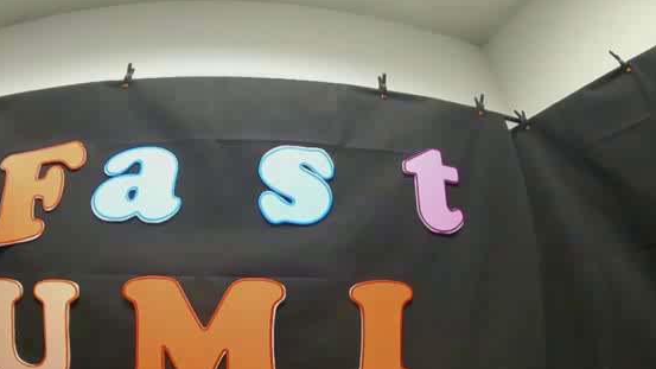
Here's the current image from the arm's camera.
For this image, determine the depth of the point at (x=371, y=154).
I'd say 111.6 cm.
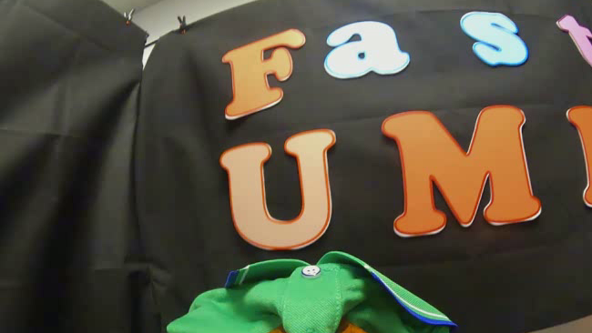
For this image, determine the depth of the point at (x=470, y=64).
I'd say 68.9 cm.
